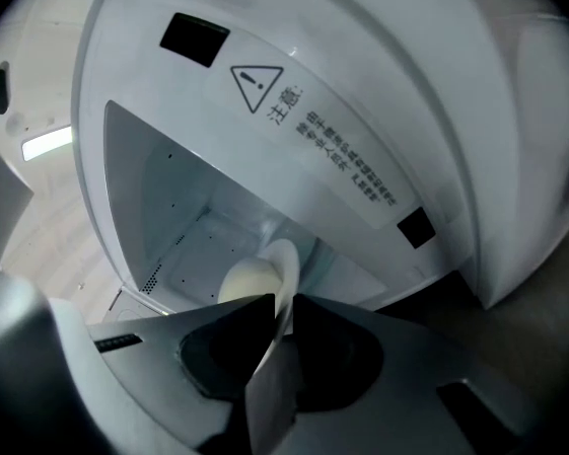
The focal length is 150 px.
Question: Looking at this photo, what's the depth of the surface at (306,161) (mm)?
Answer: Roughly 41 mm

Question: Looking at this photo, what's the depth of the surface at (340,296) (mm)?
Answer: Roughly 120 mm

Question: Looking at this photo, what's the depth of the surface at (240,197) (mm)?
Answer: Roughly 366 mm

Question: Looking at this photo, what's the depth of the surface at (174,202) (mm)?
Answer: Roughly 216 mm

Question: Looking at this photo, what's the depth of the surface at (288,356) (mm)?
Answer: Roughly 166 mm

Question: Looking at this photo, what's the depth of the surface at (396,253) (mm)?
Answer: Roughly 61 mm

